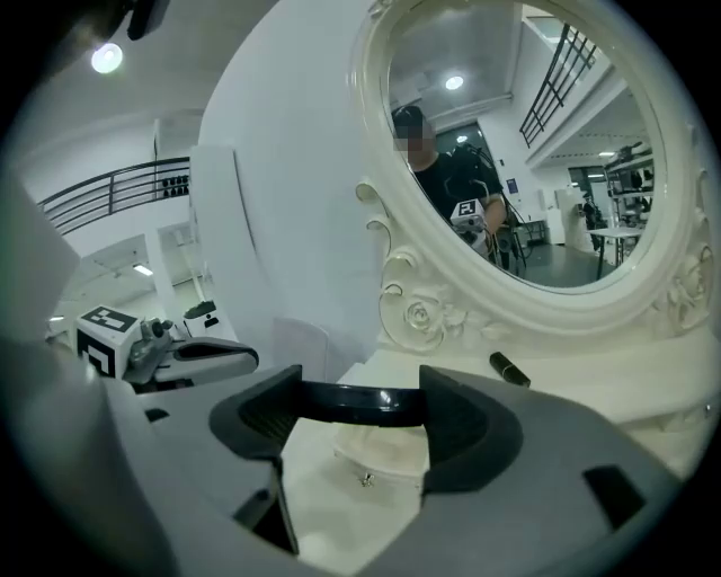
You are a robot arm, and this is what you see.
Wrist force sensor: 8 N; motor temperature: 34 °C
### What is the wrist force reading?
8 N

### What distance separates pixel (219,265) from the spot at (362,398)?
86.9 centimetres

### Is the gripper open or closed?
The gripper's jaws are partly open, with a dark, shiny object spanning the gap between them.

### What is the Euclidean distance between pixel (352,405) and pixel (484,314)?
23.1 centimetres

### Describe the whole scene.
A gray gripper with black jaws reaches over an ornate cream vanity with an oval mirror. The mirror reflects a person in dark clothing with a blurred face, and a small black object lies on the vanity top. Behind it is a bright white indoor space with an upper level and dark railings.

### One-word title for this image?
Vanity

